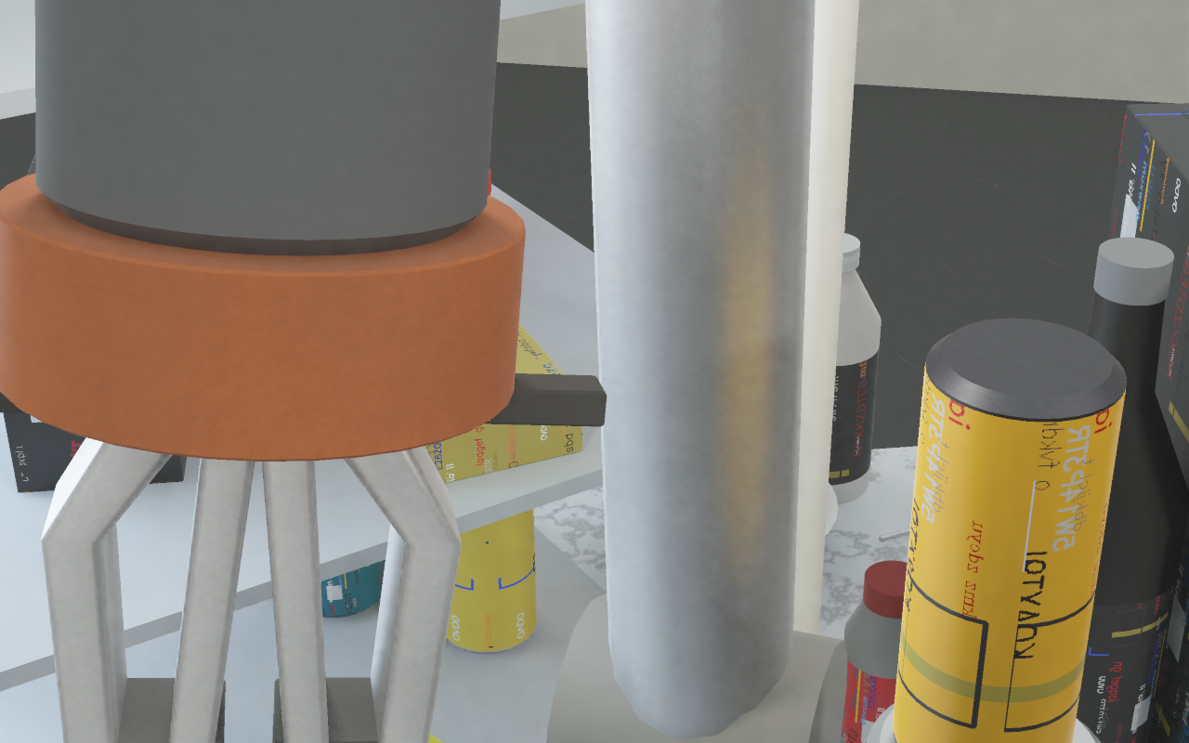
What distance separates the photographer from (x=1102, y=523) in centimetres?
50.2

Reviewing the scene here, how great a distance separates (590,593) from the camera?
1049mm

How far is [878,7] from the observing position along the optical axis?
12.821 feet

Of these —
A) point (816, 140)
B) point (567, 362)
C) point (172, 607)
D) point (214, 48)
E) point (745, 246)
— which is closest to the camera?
point (214, 48)

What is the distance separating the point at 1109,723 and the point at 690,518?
0.343 m

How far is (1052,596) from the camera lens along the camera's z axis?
501 mm

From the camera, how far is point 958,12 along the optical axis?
387.9 cm

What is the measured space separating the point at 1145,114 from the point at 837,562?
33.8cm

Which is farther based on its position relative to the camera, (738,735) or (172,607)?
(172,607)

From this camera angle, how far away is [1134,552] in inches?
30.85

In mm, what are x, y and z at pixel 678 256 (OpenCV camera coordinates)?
(24, -33, 525)

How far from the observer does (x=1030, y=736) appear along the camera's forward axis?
52.4 cm

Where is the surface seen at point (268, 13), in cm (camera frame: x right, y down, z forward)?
(-4.2, -4.6, 23.8)

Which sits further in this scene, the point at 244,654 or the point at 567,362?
the point at 244,654

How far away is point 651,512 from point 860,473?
1.906ft

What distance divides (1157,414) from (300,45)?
2.009 ft

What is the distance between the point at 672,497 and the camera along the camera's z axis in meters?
0.572
